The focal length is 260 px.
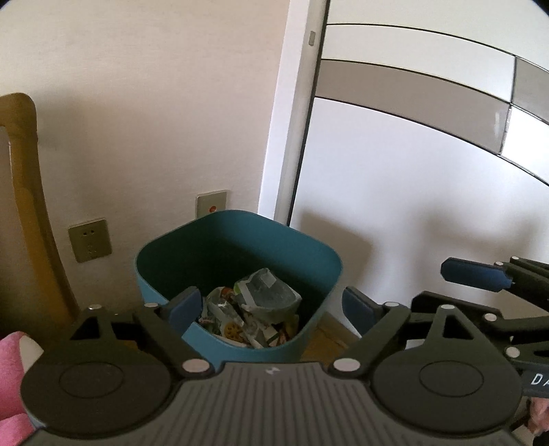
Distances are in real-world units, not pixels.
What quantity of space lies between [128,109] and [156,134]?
68mm

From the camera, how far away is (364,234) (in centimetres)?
49.0

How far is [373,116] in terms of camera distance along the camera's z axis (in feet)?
1.27

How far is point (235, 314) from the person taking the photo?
1.277 ft

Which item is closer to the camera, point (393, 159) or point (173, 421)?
point (173, 421)

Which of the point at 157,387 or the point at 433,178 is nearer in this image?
the point at 157,387

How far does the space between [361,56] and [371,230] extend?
33.5cm

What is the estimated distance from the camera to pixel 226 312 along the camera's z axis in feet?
1.28

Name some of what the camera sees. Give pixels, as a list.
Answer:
- teal trash bin [219,343]

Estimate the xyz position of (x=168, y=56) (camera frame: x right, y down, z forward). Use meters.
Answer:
(-0.158, -0.270, 0.293)

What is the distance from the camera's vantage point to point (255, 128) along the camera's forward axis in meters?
0.48

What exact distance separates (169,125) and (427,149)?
0.42m

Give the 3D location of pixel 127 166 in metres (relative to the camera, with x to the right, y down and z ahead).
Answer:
(-0.232, -0.109, 0.353)

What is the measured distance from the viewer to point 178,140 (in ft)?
1.29

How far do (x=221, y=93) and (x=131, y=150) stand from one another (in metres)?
0.18

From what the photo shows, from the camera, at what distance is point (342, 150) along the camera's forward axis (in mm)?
463

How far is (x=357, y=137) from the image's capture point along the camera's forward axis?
1.404 ft
